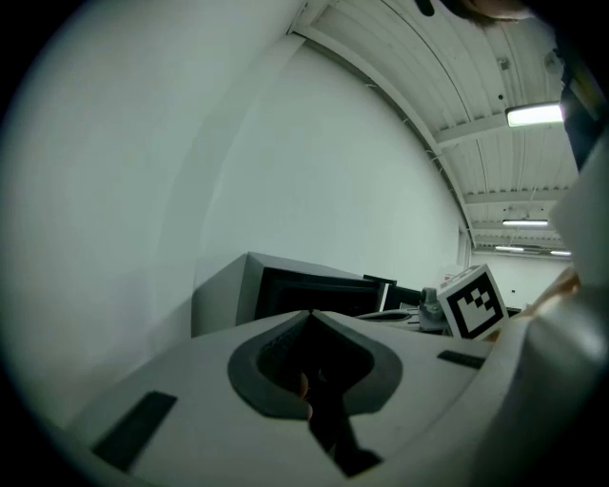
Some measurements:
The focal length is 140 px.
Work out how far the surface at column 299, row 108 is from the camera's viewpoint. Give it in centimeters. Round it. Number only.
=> 63
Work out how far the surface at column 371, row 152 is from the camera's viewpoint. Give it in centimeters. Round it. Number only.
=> 88
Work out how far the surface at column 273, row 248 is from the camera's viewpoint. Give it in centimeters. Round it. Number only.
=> 61
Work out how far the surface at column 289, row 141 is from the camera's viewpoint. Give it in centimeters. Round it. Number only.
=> 62
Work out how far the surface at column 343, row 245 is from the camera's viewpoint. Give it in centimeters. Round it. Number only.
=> 78
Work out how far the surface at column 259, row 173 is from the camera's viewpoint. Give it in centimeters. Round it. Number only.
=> 56
